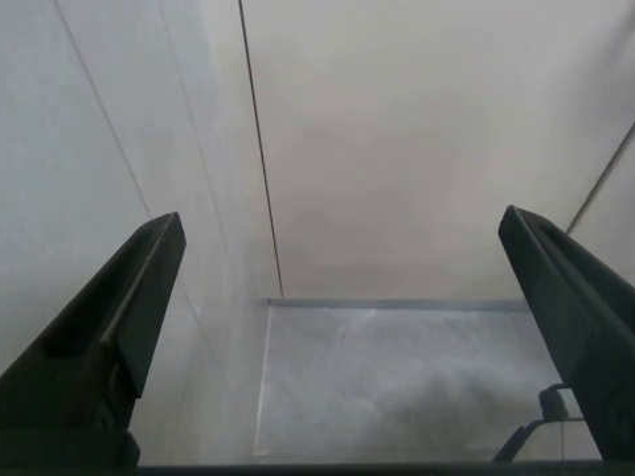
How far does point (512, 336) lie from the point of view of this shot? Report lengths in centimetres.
Roughly 77.3 centimetres.

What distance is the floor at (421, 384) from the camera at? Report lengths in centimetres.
Roughly 71.5 centimetres.

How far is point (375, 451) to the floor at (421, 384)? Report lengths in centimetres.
Roughly 13.5 centimetres.

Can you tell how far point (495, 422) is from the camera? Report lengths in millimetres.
Roughly 680 millimetres.

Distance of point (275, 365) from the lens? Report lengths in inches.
Roughly 28.7 inches.

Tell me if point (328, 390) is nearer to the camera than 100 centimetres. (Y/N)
Y.

